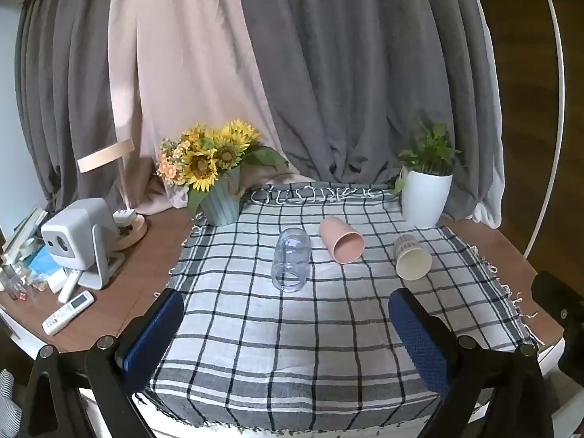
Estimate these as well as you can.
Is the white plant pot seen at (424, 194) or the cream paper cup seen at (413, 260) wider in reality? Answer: the white plant pot
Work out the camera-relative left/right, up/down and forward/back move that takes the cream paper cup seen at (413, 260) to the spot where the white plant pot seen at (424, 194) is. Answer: 9.9 centimeters right, then 13.9 centimeters up, then 11.8 centimeters forward
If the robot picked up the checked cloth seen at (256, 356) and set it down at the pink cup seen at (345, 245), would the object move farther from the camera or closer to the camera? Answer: farther
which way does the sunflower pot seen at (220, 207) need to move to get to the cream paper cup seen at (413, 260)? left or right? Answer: right
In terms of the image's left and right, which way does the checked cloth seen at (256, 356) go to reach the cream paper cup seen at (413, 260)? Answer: right
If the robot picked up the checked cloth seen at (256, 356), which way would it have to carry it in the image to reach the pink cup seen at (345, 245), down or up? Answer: up
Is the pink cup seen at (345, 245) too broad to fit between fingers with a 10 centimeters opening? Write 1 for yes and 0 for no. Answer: 0
